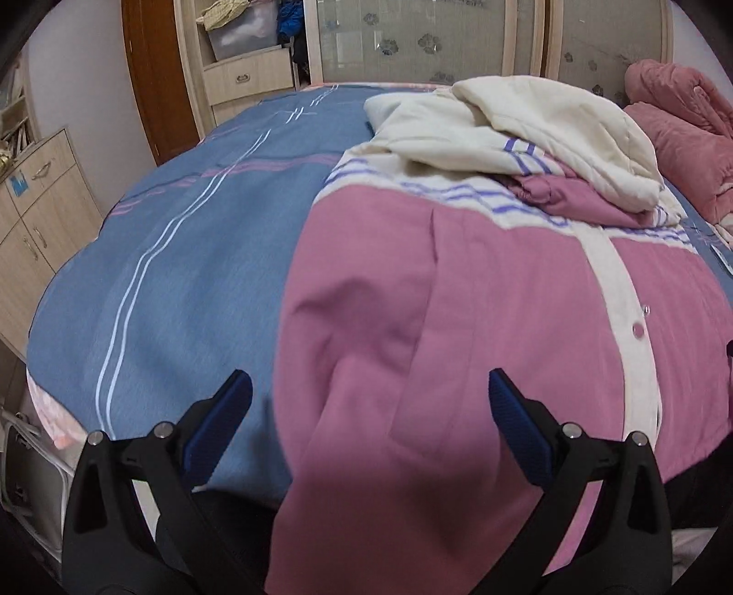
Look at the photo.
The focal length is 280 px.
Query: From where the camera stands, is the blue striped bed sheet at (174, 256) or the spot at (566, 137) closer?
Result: The blue striped bed sheet at (174, 256)
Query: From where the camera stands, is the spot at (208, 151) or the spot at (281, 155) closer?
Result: The spot at (281, 155)
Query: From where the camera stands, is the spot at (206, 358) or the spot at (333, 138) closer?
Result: The spot at (206, 358)
